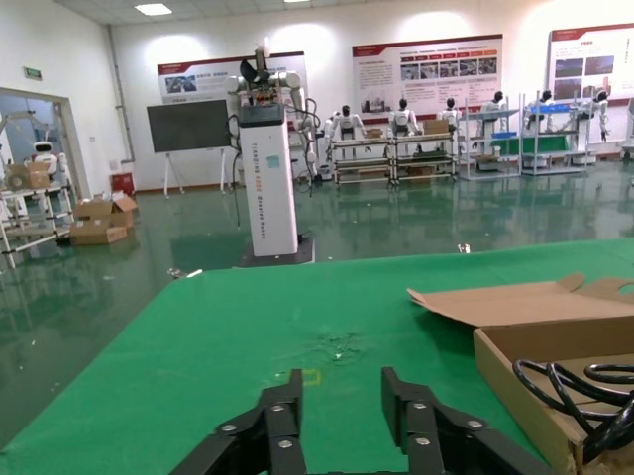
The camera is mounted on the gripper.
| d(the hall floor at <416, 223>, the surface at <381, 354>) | 3.52 metres. |
